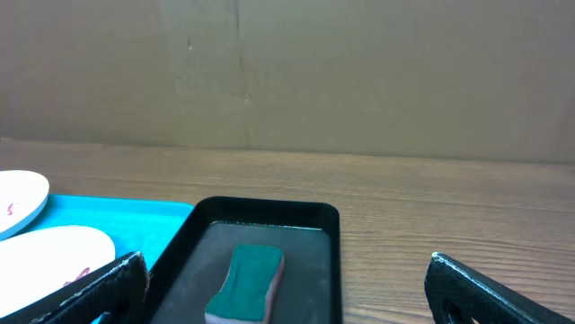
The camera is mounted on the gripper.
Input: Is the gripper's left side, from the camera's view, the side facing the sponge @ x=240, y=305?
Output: yes
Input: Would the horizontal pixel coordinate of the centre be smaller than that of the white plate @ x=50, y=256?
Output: no
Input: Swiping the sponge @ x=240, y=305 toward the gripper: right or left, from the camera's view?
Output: right
